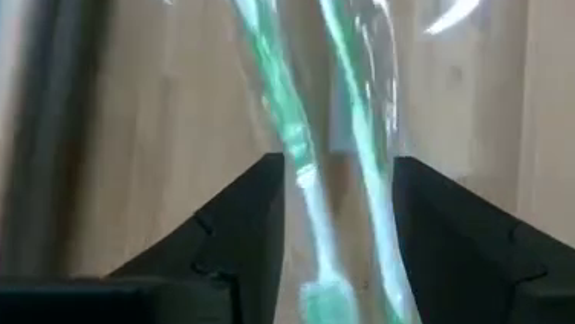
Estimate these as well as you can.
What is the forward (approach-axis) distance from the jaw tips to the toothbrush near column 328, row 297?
4.1 centimetres
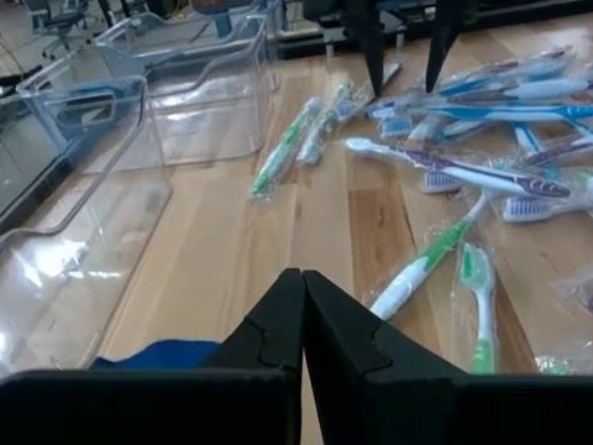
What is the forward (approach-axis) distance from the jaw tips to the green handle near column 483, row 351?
7.6 centimetres
